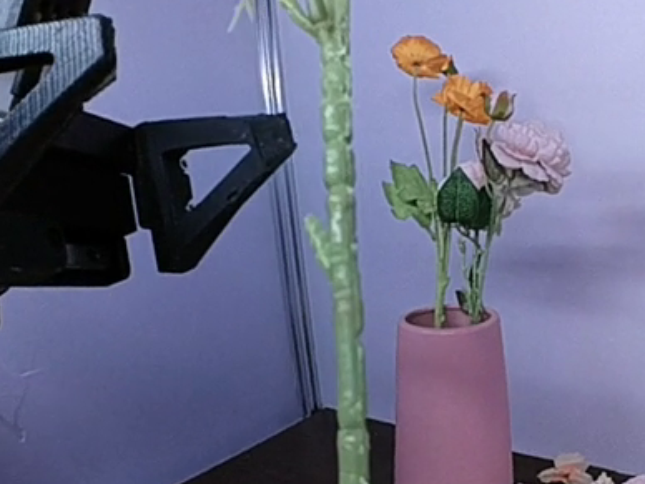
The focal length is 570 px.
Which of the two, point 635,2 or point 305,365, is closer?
point 635,2

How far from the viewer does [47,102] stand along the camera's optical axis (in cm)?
11.9

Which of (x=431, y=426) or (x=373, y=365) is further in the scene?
(x=373, y=365)

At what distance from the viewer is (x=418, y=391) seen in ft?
1.463

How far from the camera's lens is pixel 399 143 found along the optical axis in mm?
811

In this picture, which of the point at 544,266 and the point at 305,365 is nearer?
the point at 544,266

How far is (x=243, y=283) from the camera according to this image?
0.917 m

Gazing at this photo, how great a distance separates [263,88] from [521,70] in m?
0.446

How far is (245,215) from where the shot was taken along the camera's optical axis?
92.4 cm

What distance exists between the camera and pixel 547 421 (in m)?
0.700

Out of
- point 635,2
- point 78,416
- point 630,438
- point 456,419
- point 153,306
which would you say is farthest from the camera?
point 153,306

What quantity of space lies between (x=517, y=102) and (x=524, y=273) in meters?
0.222

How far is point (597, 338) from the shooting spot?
642 millimetres

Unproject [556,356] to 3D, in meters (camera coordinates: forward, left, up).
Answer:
(0.684, -0.305, -0.147)

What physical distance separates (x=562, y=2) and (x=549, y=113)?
14.4cm

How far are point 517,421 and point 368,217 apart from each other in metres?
0.380

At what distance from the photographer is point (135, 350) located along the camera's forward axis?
77.0cm

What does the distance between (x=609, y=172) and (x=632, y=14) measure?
19.4 centimetres

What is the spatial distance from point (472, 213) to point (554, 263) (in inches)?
11.18

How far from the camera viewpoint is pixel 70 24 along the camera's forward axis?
0.400 feet

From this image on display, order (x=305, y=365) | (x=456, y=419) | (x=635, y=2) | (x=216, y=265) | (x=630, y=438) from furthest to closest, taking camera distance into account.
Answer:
1. (x=305, y=365)
2. (x=216, y=265)
3. (x=630, y=438)
4. (x=635, y=2)
5. (x=456, y=419)

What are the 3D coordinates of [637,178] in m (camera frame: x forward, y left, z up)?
(0.586, -0.365, 0.080)

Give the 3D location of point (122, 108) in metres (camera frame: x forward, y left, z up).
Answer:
(0.749, 0.281, 0.190)
